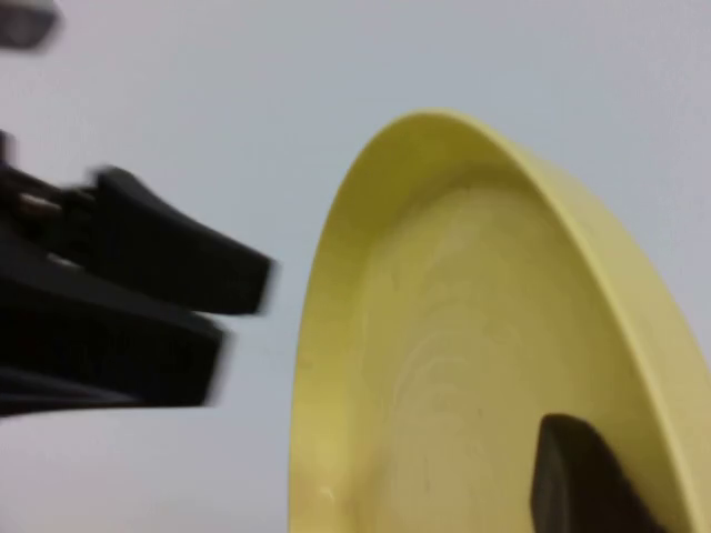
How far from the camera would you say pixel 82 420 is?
735 mm

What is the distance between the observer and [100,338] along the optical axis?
5.82 inches

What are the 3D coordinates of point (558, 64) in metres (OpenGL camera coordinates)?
(0.154, 0.163, -0.511)

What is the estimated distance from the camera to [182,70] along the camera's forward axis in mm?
603

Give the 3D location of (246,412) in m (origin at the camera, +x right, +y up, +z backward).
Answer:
(-0.104, -0.128, -0.657)

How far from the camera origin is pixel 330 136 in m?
0.566

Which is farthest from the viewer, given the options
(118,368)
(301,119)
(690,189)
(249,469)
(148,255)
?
(249,469)

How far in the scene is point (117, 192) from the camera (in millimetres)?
210

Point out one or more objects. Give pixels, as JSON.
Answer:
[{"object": "round yellow plate", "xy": [446, 355]}]

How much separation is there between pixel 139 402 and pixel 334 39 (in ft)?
1.505

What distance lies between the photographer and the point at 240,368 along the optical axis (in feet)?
2.127

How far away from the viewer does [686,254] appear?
49.9 cm

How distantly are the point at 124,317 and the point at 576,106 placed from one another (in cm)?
44.9

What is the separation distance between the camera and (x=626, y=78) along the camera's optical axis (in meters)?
0.501

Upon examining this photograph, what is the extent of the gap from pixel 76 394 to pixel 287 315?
46.7 cm

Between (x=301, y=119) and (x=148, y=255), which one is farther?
(x=301, y=119)

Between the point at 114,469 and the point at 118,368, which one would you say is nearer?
the point at 118,368

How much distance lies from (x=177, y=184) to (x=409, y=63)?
242mm
